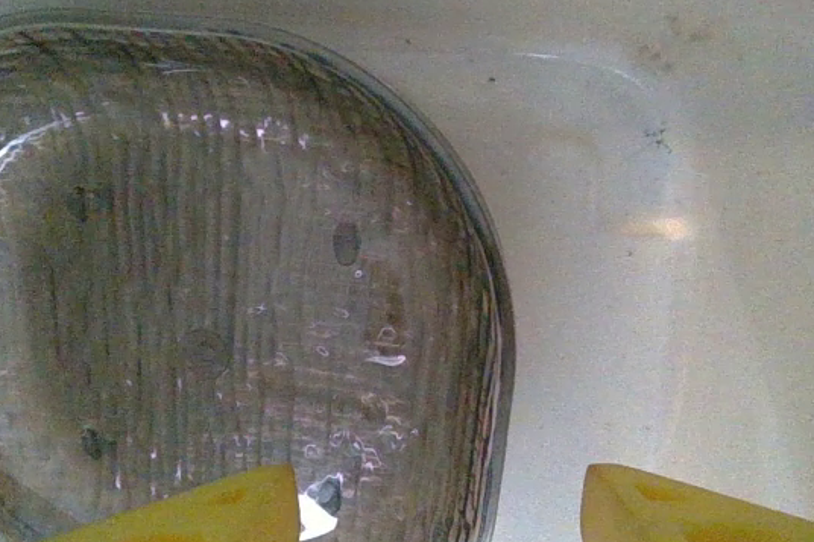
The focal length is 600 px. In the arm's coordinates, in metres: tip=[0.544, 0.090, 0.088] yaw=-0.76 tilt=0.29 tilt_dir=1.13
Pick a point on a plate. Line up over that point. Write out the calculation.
Plate: at (216, 283)
Where the gripper would land: (458, 377)
Gap right in the picture ≈ -0.058 m
Gap up in the picture ≈ 0.023 m
Picture right, in the arm's axes = (cos(yaw), sin(yaw)) = (cos(-0.76), sin(-0.76)) = (0.725, -0.689)
Picture up, in the arm's axes = (-sin(yaw), cos(yaw)) = (0.689, 0.725)
Move = gap right · picture right + gap up · picture up = -0.058 · (0.725, -0.689) + 0.023 · (0.689, 0.725) = (-0.026, 0.057) m
Goal = tip + move = (0.544, 0.090) + (-0.026, 0.057) = (0.518, 0.147) m
Length of the move = √((-0.026)² + 0.057²) = 0.063 m
Lined up already (within 0.02 m)? 0.063 ≥ 0.02, so no
